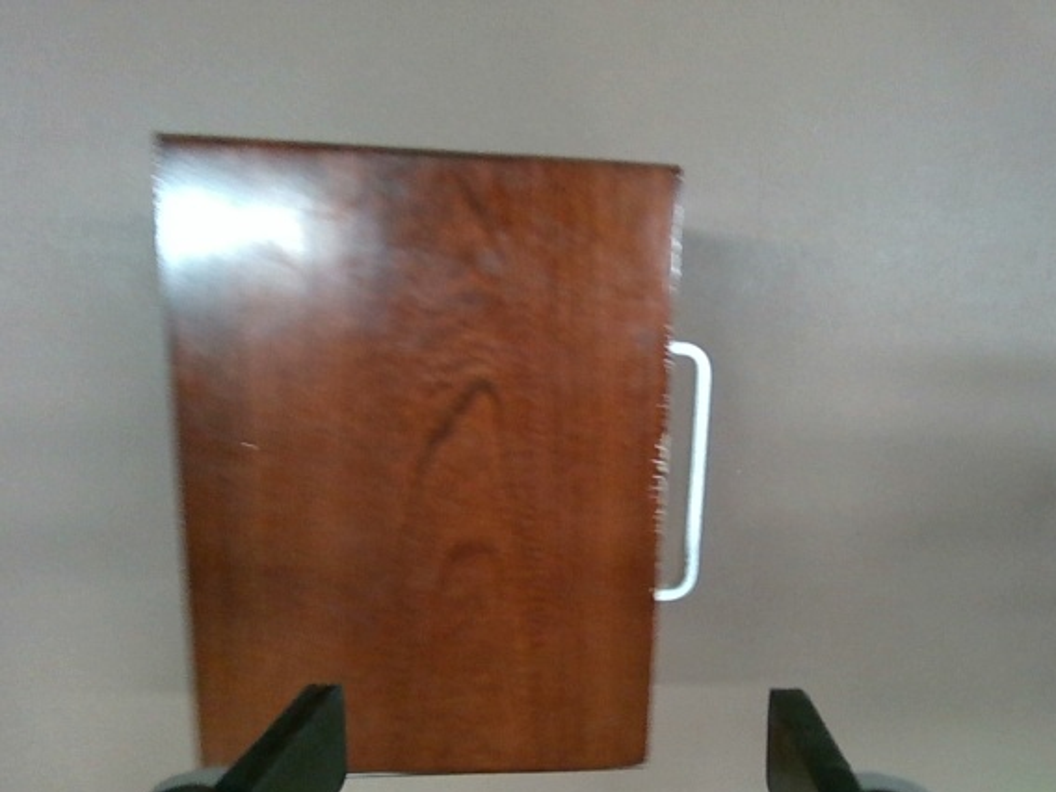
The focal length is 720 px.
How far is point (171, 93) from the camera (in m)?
0.529
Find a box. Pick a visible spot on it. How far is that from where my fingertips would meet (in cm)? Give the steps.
Where the fingertips would meet: at (555, 726), depth ≈ 16.4 cm
Box: at (421, 448), depth ≈ 38.3 cm
Forward = object depth - fingertip depth = 38.3 - 16.4 = 21.9 cm
Right of the fingertips ≈ -8.5 cm
Down from the fingertips ≈ -6.5 cm
Total distance = sqrt(forward^2 + right^2 + down^2) = sqrt(21.9^2 + (-8.5)^2 + (-6.5)^2) = 24.4 cm
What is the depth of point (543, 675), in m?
0.412
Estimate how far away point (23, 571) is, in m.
0.580
